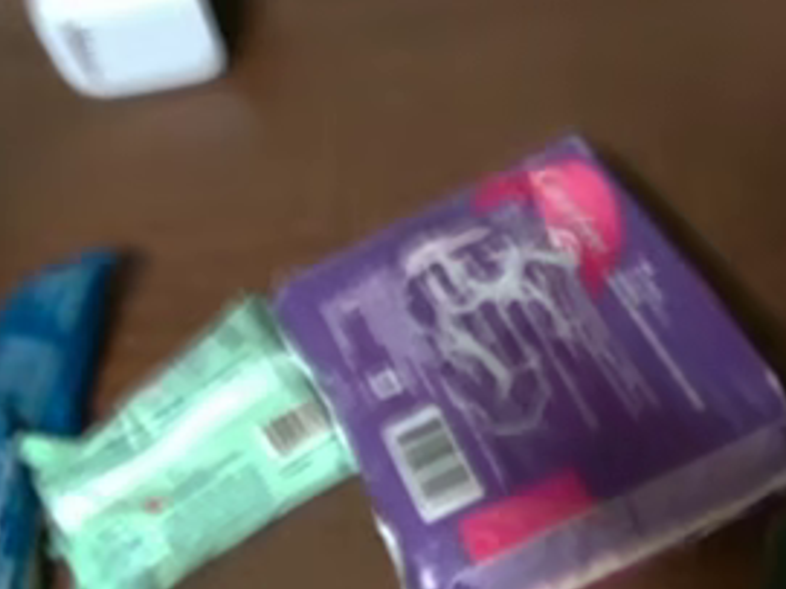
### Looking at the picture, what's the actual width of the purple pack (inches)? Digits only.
4.6

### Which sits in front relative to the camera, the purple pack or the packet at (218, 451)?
purple pack

